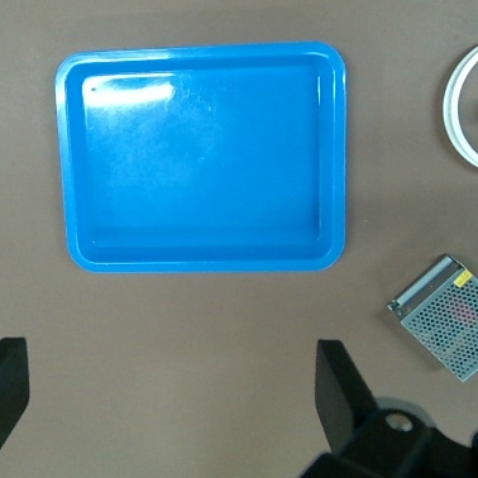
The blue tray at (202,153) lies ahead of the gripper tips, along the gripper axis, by 17.4 inches.
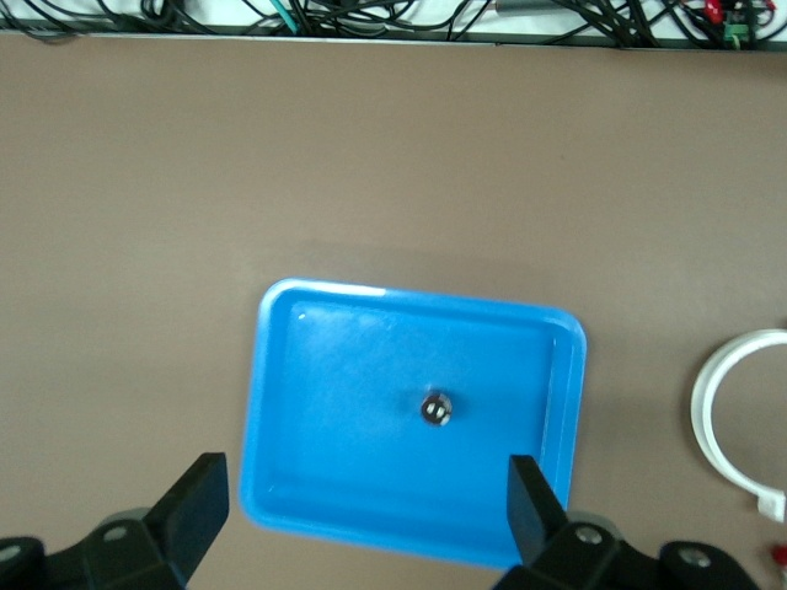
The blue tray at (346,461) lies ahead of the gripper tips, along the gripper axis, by 13.4 inches.
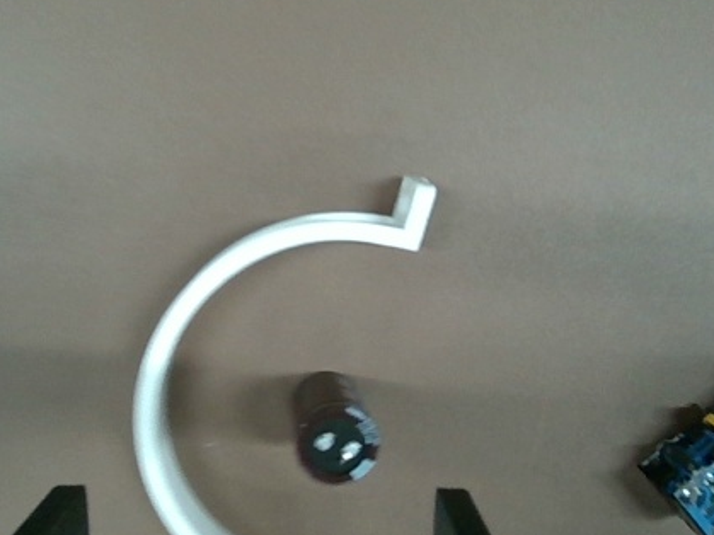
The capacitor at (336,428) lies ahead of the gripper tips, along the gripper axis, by 2.6 inches.
